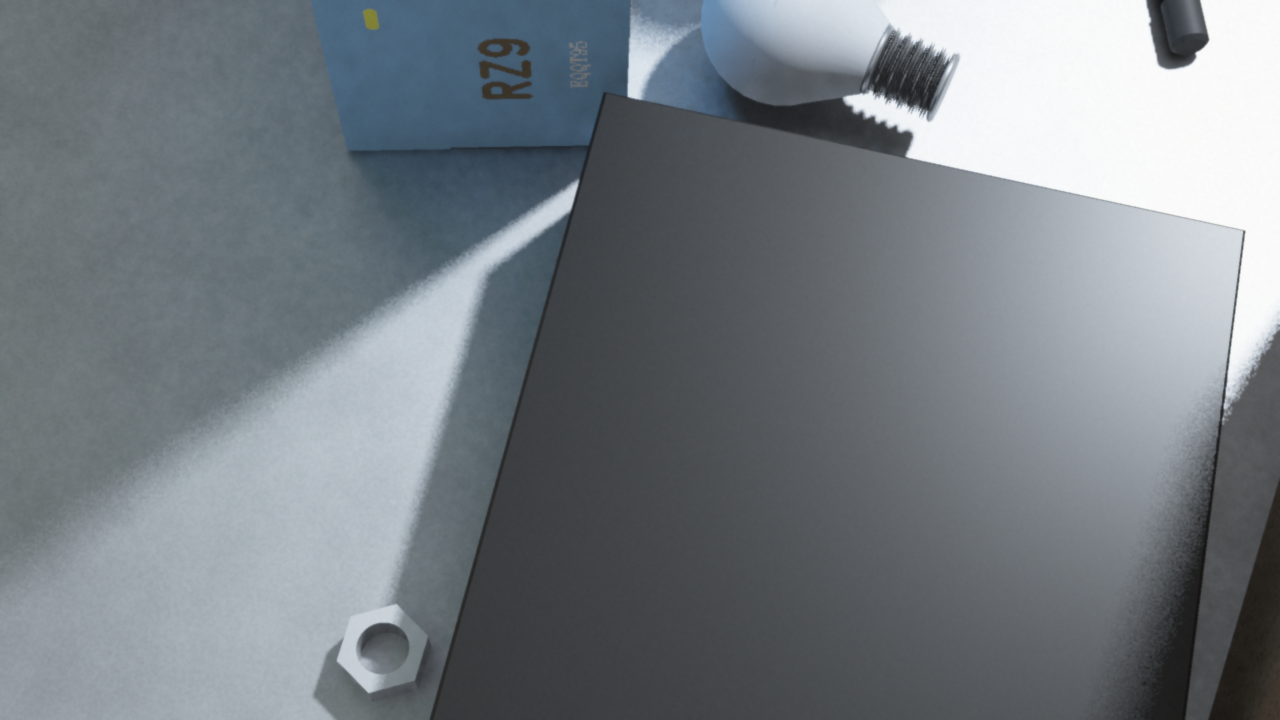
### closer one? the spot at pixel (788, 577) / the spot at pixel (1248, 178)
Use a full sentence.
Of the spot at pixel (788, 577) and the spot at pixel (1248, 178), the camera is closer to the spot at pixel (788, 577).

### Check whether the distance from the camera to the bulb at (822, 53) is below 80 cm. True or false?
True

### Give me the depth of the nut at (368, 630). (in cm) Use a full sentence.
The z-distance from the camera to the nut at (368, 630) is 38.3 cm.

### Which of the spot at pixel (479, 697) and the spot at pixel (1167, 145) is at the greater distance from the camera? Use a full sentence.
Of the pair the spot at pixel (479, 697) and the spot at pixel (1167, 145), the one farther out is the spot at pixel (1167, 145).

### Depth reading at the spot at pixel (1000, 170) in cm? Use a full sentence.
In camera coordinates, the spot at pixel (1000, 170) has a depth of 43.3 cm.

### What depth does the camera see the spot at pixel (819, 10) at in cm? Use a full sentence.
The camera is separated from the spot at pixel (819, 10) by 40.7 cm.

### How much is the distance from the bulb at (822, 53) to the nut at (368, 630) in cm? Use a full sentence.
In the real scene, the bulb at (822, 53) and the nut at (368, 630) are separated by 15.4 cm, point to point.

